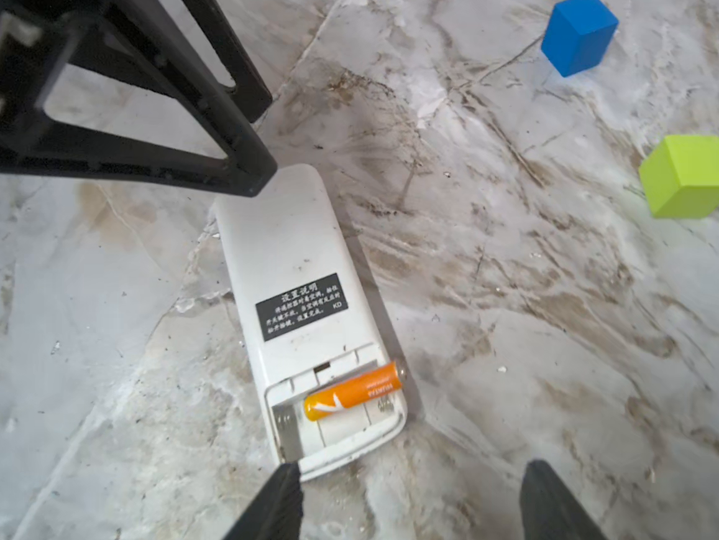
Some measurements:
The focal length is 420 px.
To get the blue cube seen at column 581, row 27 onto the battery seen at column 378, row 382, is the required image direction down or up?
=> down
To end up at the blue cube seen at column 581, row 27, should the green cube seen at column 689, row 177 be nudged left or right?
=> left
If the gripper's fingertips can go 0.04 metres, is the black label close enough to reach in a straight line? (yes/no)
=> no
